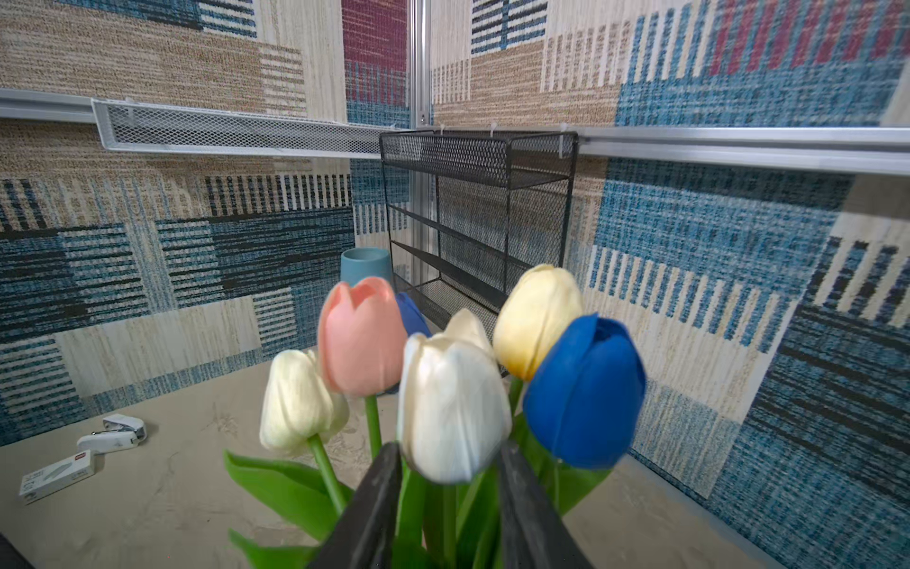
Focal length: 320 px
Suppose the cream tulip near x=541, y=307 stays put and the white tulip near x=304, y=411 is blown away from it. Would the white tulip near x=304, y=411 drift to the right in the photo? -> no
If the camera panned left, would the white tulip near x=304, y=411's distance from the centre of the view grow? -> no
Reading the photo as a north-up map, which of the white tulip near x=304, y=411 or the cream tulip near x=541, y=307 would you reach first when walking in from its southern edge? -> the white tulip
